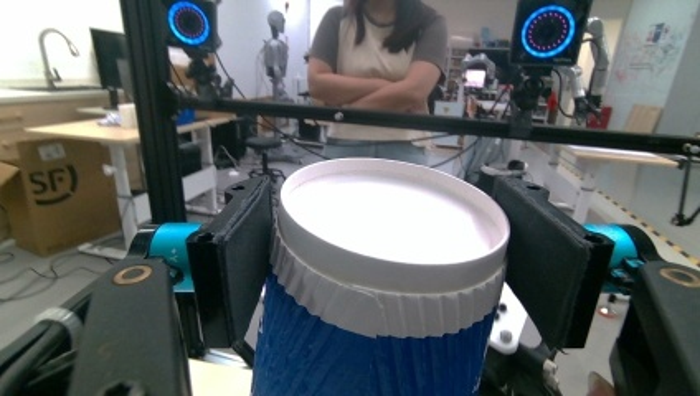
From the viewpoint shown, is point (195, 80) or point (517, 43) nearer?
point (517, 43)

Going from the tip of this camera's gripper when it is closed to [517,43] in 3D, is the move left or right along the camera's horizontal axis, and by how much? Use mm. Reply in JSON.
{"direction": "right", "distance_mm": 326}

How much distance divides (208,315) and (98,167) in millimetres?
2545

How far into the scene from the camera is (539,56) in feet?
2.333

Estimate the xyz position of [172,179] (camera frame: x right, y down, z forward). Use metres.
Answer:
(-0.576, -0.061, 1.156)

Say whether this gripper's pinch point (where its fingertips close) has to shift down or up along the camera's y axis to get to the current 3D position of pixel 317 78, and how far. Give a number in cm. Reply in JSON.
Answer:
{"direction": "up", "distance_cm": 37.1}

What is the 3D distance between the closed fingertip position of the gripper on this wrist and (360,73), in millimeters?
1037

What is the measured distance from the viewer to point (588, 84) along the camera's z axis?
7.538 ft

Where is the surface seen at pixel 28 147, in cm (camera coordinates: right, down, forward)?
(-166.3, -25.9, 183.9)

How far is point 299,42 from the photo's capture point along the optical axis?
426.9cm

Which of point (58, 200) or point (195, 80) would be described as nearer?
point (195, 80)

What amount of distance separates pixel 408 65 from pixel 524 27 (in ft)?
1.260

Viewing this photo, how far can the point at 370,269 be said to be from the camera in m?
0.069

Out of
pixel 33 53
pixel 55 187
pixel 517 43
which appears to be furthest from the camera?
pixel 33 53

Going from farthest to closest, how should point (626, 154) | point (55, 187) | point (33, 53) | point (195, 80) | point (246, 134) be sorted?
point (246, 134)
point (33, 53)
point (626, 154)
point (55, 187)
point (195, 80)

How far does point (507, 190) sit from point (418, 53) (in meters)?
1.032

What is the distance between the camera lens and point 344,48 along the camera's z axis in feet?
3.580

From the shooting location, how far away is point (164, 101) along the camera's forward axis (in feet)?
3.471

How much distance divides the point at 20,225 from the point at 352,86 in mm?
2145

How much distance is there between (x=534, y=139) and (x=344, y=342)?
2.939 ft

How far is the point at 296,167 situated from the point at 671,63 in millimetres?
5509

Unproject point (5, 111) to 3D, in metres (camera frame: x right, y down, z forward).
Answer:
(-1.977, -0.496, 2.044)

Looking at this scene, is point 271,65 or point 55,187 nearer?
point 55,187

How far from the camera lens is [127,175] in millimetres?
1868

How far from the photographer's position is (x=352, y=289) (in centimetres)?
7.0

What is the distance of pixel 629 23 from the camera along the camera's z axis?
5803 mm

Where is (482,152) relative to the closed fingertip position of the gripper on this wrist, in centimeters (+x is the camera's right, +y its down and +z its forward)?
(103.5, -36.4, 271.0)
